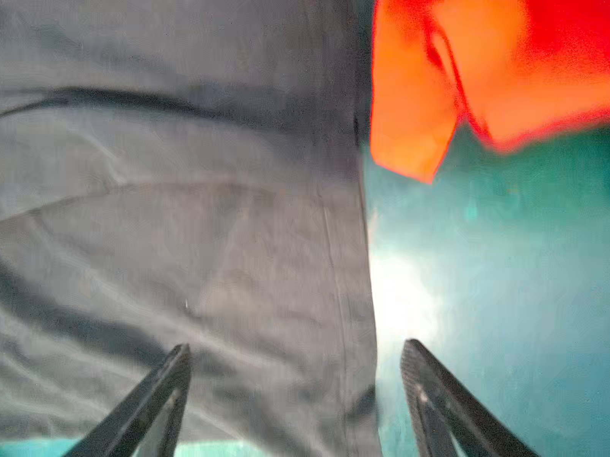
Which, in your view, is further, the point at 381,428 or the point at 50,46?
the point at 381,428

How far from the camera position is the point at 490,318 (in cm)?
17.1

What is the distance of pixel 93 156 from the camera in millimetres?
154

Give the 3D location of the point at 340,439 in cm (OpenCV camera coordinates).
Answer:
(2.5, 14.9, 20.4)

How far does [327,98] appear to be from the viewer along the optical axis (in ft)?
0.47

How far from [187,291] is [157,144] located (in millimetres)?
96

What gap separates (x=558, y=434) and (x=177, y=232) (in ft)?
0.92

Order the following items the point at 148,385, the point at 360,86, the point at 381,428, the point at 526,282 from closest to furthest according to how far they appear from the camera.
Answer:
1. the point at 148,385
2. the point at 360,86
3. the point at 526,282
4. the point at 381,428

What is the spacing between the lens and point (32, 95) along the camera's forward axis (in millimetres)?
148

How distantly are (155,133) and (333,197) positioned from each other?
11.6cm

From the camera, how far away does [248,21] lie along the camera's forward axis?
13.4 centimetres

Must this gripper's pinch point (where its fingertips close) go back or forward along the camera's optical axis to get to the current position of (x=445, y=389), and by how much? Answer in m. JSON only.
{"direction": "back", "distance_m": 0.020}

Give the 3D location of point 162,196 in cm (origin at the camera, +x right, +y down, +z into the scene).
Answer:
(-9.4, -2.0, 16.1)

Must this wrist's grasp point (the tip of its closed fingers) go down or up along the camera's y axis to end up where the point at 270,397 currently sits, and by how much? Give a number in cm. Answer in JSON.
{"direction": "down", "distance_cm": 7.4}

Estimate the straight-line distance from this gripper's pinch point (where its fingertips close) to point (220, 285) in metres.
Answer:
0.10

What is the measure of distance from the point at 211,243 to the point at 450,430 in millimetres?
144

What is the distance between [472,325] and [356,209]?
0.10 meters

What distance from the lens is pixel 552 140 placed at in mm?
142

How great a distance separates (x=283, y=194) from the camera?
15.7 cm

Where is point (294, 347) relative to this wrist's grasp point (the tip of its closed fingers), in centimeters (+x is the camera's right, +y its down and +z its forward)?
(0.0, 3.2, 8.9)

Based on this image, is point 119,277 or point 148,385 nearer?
point 148,385

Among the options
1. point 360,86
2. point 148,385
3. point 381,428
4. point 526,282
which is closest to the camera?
point 148,385

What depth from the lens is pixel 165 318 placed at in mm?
188

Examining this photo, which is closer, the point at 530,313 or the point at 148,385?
the point at 148,385

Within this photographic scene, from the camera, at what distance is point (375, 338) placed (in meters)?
0.18

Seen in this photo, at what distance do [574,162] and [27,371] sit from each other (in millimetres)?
423

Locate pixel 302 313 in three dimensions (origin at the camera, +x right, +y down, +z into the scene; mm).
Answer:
(-3, 54, 178)
